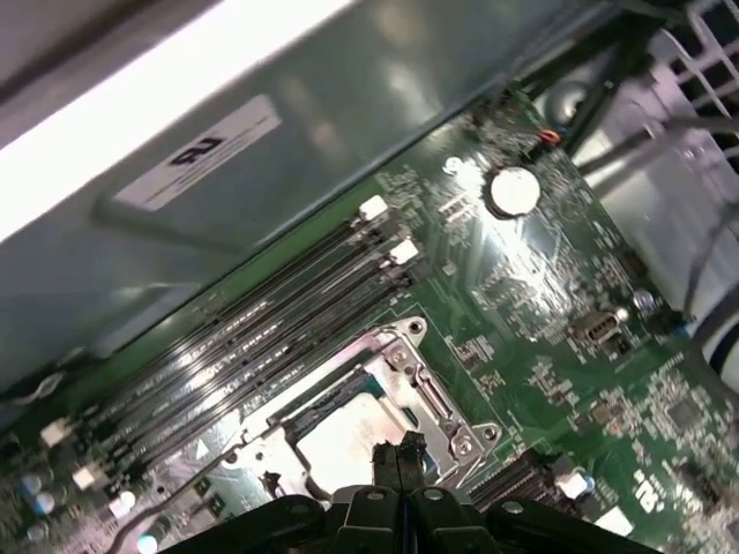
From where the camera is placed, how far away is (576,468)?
199 millimetres

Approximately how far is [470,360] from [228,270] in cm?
10.9

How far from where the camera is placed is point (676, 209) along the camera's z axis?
8.45 inches

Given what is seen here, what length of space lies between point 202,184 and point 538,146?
5.63 inches

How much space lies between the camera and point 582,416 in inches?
7.86

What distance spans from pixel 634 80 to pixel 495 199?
101 millimetres

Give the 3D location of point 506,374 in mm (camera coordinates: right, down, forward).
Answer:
(60, 39, 198)

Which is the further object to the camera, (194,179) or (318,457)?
(318,457)

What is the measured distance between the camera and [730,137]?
0.654ft

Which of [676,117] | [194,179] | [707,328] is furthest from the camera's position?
[676,117]

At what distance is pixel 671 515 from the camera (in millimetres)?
201

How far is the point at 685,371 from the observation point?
20.1cm

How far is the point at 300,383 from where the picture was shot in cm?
19.3

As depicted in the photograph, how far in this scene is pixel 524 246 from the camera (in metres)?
0.198

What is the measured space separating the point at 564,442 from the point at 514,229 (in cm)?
9.6

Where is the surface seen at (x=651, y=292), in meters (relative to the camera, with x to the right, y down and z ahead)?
(0.125, 0.004, 0.200)

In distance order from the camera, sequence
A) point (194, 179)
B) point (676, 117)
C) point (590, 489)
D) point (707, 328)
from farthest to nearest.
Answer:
point (676, 117)
point (590, 489)
point (707, 328)
point (194, 179)

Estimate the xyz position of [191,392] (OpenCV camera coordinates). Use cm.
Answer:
(-7.4, 4.6, 19.1)

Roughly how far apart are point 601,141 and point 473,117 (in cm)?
6.8

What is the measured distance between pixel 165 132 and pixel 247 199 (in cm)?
5.8

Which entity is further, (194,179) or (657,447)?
(657,447)

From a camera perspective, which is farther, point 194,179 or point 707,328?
point 707,328

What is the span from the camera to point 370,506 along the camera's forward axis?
3.94 inches
